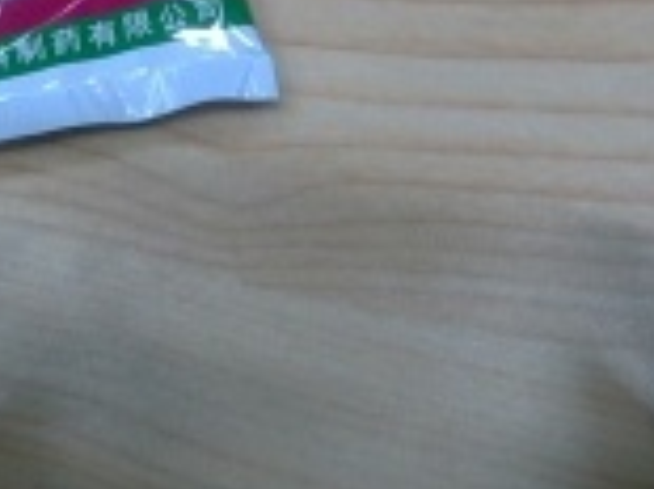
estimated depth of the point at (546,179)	4.9 inches
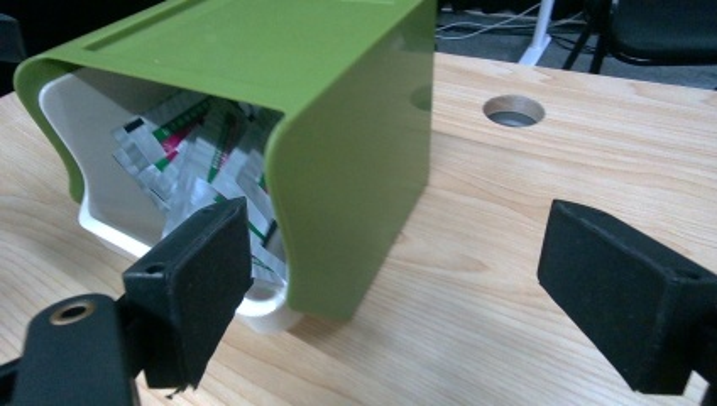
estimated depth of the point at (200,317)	2.8 inches
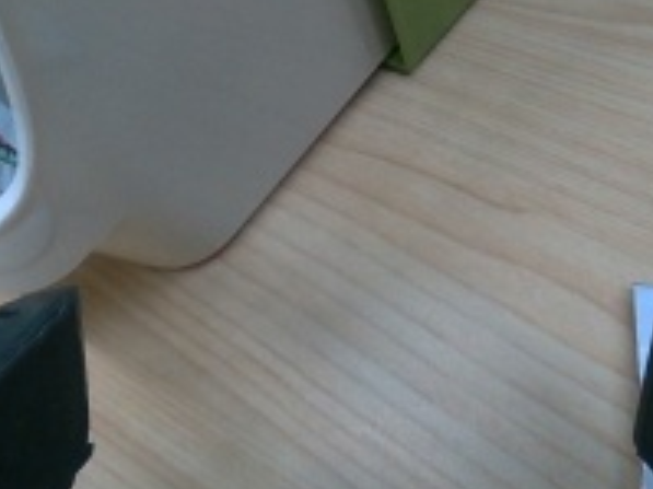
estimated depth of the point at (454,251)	6.9 inches
